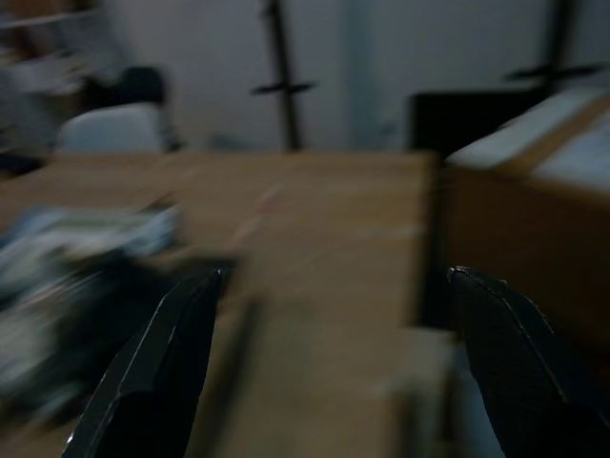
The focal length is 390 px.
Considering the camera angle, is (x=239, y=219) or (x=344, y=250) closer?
(x=344, y=250)

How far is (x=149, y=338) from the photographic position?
0.242 feet

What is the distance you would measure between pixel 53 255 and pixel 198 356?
1.127 feet

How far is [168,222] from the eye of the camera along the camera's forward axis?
0.430 m

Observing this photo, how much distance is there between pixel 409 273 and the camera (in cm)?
36.2

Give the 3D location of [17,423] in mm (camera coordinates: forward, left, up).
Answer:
(268, 193, -133)

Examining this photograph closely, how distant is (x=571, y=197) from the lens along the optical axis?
0.259 metres

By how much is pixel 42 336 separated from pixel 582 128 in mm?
461

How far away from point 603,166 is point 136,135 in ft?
3.142

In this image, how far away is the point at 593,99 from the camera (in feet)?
1.264

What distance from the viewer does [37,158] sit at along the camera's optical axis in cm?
80.1

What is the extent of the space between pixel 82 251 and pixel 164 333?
13.94 inches

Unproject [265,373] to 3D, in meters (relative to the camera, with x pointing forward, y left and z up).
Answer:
(0.287, 0.026, -0.108)

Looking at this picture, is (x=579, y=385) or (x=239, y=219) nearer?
(x=579, y=385)

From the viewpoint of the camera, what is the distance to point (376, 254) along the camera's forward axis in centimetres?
39.2

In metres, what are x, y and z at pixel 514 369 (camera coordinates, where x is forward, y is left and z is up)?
(0.076, -0.042, -0.028)

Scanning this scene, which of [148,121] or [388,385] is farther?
[148,121]

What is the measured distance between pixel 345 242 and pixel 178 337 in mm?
349

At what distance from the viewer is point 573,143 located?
1.010 feet

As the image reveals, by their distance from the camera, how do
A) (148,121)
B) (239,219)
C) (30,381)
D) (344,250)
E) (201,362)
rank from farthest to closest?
(148,121) → (239,219) → (344,250) → (30,381) → (201,362)

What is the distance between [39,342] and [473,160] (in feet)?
1.149

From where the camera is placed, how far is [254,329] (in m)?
0.326

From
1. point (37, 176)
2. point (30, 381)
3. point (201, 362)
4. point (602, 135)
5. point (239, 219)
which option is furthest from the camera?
point (37, 176)
